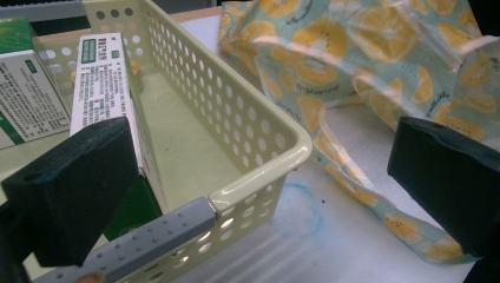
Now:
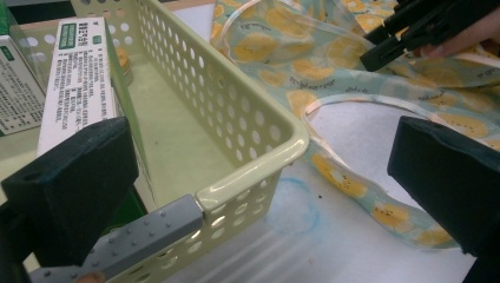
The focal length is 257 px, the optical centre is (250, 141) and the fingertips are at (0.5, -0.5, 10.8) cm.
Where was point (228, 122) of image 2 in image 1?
[235, 129]
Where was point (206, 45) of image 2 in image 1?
[215, 57]
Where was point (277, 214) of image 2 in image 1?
[282, 217]
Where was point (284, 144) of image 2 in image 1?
[289, 151]
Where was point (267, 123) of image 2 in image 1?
[272, 131]
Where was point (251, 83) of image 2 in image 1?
[257, 92]
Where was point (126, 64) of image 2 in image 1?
[138, 74]
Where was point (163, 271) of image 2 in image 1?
[175, 270]
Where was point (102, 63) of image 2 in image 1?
[120, 76]
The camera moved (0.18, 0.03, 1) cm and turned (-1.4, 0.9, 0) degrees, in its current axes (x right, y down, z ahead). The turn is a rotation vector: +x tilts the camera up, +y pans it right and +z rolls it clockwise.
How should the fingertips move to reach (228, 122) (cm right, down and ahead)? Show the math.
In image 1: (235, 129)
Lens distortion: small
Corrected for the turn = (235, 129) rotated by (1.4, -0.9, 0) degrees = (231, 123)
Shift in x = 231 - 228 = 3 px, too small to triangulate
Depth by eye: about 18.9 cm
Right of the camera = (x - centre x) * depth / focal length = (228 - 250) * 18.9 / 257 = -1.6 cm
Down from the camera = (y - centre y) * depth / focal length = (122 - 141) * 18.9 / 257 = -1.4 cm
From the fingertips = (right, down, depth) - fingertips = (-1.6, -1.4, 18.9) - (0.5, -0.5, 10.8) = (-2.1, -0.9, 8.1) cm
Between the fingers? no
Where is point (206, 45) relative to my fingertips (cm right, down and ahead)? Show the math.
In image 1: (215, 57)
Lens distortion: small
Corrected for the turn = (215, 57) rotated by (1.4, -0.9, 0) degrees = (211, 50)
Shift in x = 211 - 206 = 5 px, too small to triangulate
Depth by eye: about 18.5 cm
Right of the camera = (x - centre x) * depth / focal length = (206 - 250) * 18.5 / 257 = -3.2 cm
Down from the camera = (y - centre y) * depth / focal length = (45 - 141) * 18.5 / 257 = -6.9 cm
From the fingertips = (right, down, depth) - fingertips = (-3.2, -6.9, 18.5) - (0.5, -0.5, 10.8) = (-3.7, -6.4, 7.7) cm
Between the fingers? no
